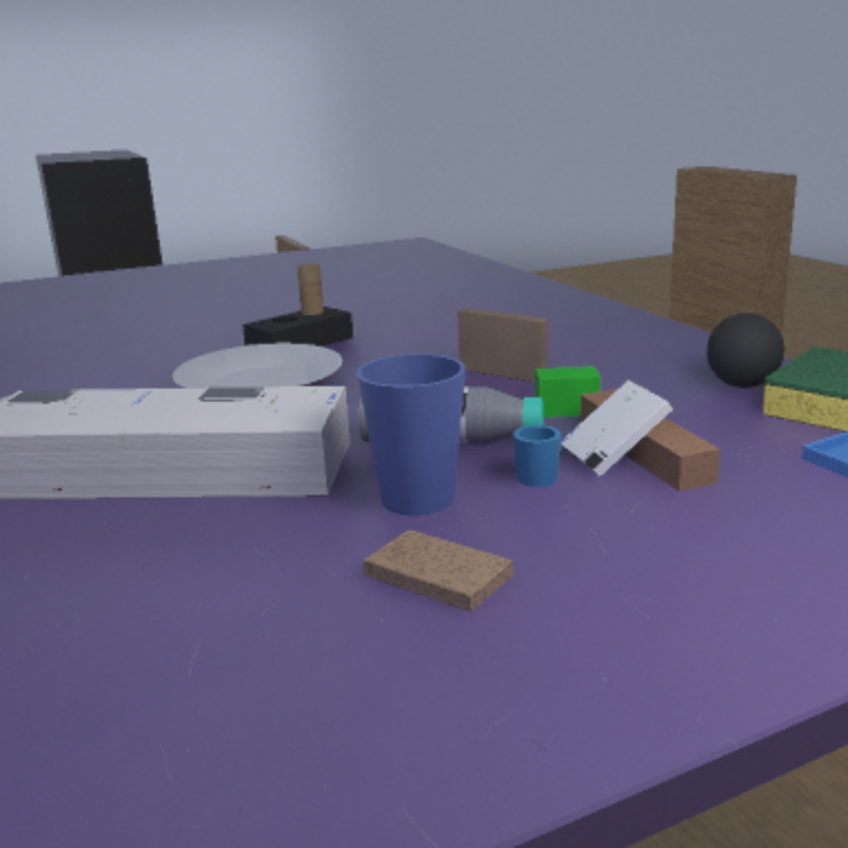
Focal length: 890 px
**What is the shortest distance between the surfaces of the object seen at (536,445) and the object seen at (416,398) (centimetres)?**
Approx. 4.2 cm.

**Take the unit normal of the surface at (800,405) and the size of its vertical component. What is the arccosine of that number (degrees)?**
Approx. 89 deg.

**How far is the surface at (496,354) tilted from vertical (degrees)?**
Approx. 0 deg.

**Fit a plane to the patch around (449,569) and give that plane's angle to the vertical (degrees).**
Approx. 90 deg.

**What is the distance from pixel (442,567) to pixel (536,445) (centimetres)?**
Approx. 13.8 cm.

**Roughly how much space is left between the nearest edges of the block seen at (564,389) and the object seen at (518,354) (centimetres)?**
Approx. 5.6 cm.

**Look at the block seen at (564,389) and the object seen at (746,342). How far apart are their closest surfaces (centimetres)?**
Approx. 10.9 cm.

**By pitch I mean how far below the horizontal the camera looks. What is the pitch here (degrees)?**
Approx. 21 deg.

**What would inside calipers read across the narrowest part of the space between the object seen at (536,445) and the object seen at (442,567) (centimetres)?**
Approx. 10.7 cm.

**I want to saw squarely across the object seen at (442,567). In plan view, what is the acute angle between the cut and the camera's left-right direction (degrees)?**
Approx. 53 deg.

